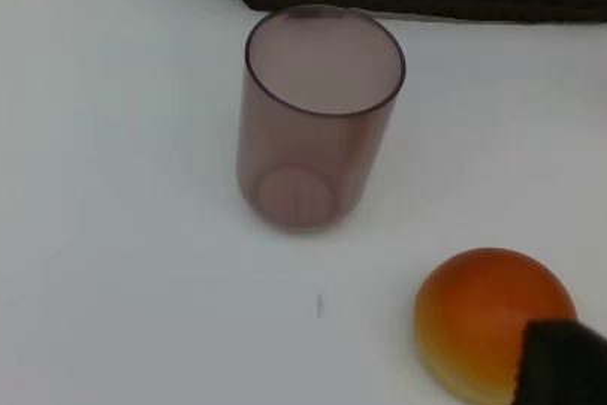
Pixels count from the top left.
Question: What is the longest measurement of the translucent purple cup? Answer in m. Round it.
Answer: 0.11

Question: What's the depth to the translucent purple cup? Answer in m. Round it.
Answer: 0.38

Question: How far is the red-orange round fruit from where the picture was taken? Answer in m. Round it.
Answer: 0.38

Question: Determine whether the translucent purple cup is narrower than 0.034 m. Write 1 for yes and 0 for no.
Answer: 0

